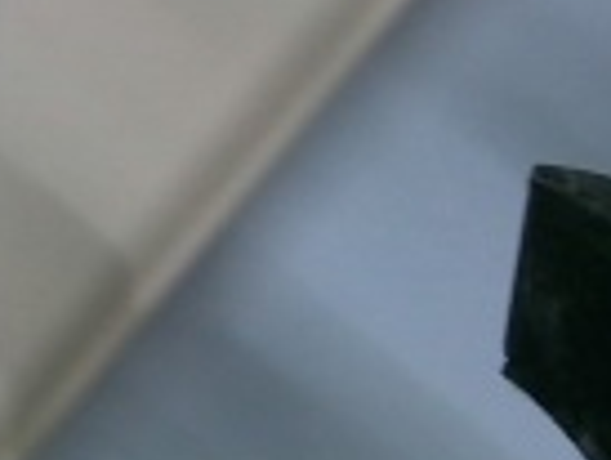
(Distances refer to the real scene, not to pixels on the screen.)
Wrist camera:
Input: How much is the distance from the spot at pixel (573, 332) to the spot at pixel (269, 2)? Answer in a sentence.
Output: Taking depth into account, the spot at pixel (573, 332) and the spot at pixel (269, 2) are 2.7 in apart.
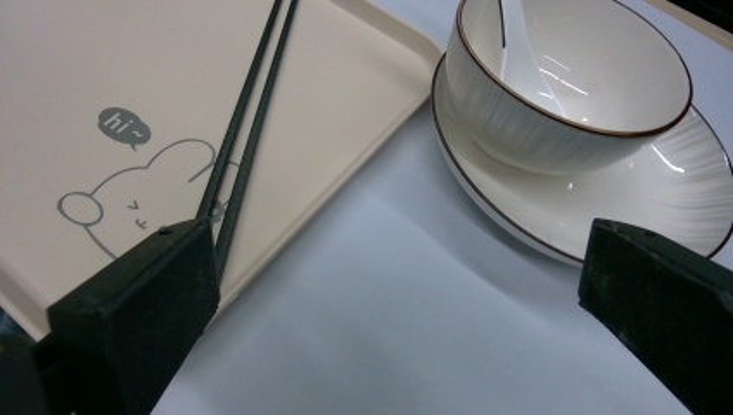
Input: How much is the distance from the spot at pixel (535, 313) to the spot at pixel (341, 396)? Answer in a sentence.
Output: Taking depth into account, the spot at pixel (535, 313) and the spot at pixel (341, 396) are 4.1 in apart.
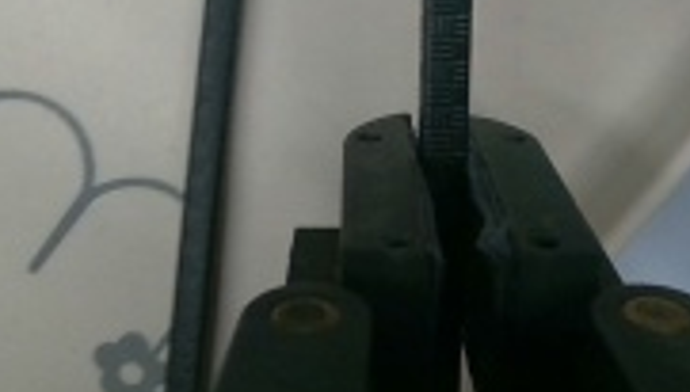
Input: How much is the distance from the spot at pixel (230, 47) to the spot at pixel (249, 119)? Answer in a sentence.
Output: Taking depth into account, the spot at pixel (230, 47) and the spot at pixel (249, 119) are 0.4 in apart.
